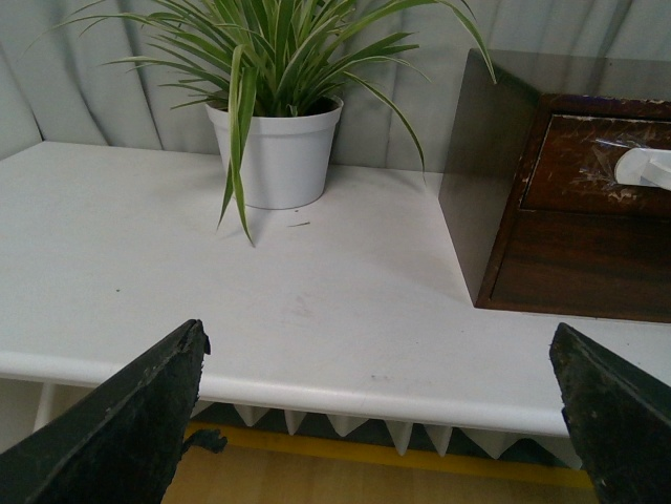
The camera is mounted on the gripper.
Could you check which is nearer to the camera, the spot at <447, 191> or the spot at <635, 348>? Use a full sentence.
Weighing the spot at <447, 191> against the spot at <635, 348> for camera distance, the nearer is the spot at <635, 348>.

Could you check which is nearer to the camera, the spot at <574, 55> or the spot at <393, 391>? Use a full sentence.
Weighing the spot at <574, 55> against the spot at <393, 391> for camera distance, the nearer is the spot at <393, 391>.

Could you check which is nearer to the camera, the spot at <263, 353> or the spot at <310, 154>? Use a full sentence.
Weighing the spot at <263, 353> against the spot at <310, 154> for camera distance, the nearer is the spot at <263, 353>.

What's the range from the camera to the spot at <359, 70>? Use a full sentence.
The z-distance from the camera to the spot at <359, 70> is 0.608 m.

